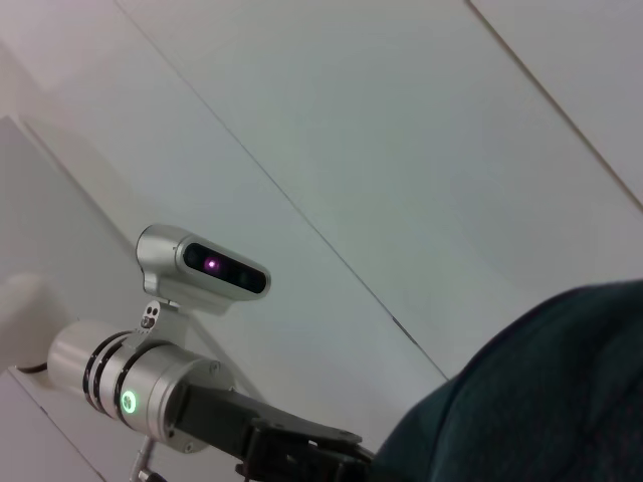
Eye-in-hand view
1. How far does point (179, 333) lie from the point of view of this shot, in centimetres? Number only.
54.3
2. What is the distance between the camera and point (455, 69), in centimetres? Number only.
47.3
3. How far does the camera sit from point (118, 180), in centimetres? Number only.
127.7
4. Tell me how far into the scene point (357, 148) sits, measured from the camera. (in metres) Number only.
0.610
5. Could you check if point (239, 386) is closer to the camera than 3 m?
yes
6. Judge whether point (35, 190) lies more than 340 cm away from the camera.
no
